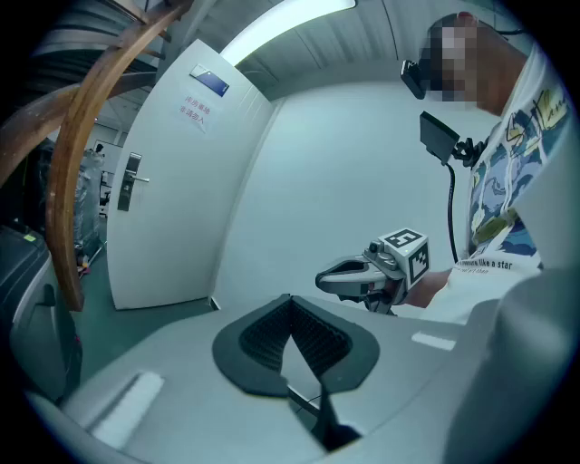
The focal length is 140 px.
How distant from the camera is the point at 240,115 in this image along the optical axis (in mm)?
816

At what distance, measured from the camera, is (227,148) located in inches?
33.93

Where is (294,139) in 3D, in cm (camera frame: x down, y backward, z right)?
(-64.0, -86.0, 3.9)

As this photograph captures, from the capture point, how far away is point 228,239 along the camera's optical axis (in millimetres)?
1093

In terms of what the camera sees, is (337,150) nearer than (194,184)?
Yes

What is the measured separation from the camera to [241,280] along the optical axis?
99.5cm

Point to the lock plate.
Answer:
[126,180]

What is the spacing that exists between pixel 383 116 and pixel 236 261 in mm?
1424

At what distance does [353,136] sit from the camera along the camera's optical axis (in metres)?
0.664

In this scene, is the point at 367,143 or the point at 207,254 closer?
the point at 367,143

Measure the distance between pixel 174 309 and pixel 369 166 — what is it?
5.788 ft

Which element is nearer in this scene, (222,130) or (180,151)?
(180,151)

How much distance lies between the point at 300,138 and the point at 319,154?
8.51 inches

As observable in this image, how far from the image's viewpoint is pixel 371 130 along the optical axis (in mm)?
615

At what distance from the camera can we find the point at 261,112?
0.925m

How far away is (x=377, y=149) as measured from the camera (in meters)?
0.600

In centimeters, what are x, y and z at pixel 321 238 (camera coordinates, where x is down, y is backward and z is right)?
(5.0, -72.6, 17.3)

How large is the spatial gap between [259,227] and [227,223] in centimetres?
35.3
